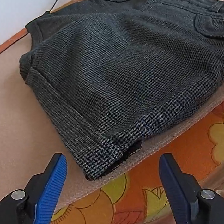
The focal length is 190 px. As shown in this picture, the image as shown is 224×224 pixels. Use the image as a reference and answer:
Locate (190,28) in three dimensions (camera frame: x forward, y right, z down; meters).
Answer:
(0.251, 0.115, -0.123)

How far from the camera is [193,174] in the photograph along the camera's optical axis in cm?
15.7

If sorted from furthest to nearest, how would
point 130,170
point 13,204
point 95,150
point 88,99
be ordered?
point 88,99 > point 130,170 > point 95,150 > point 13,204

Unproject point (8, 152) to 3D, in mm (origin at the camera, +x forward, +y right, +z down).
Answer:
(234, -139, 56)

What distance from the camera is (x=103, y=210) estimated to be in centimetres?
16.2

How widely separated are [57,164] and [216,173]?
0.137 meters

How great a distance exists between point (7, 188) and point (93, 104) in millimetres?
148

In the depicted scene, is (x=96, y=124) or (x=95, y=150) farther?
(x=96, y=124)

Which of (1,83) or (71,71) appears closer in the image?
(71,71)

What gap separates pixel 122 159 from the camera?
150 mm

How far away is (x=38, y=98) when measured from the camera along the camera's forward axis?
25.0 centimetres

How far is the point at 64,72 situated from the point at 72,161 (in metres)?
0.118

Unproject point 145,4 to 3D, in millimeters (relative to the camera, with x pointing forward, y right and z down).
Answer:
(320, 62, -200)

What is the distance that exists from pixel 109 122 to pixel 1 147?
0.173 meters

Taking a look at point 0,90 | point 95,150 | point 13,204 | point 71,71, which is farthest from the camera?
point 0,90

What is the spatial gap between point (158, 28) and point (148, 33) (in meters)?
0.018

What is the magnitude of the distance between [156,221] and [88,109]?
0.127m

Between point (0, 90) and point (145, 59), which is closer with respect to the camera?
point (145, 59)

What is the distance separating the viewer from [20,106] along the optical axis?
0.941ft

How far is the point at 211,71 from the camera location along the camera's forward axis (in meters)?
0.175

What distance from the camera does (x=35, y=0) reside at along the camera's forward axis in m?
0.519

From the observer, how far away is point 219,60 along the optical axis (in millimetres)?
176

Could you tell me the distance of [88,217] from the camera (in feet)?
0.530
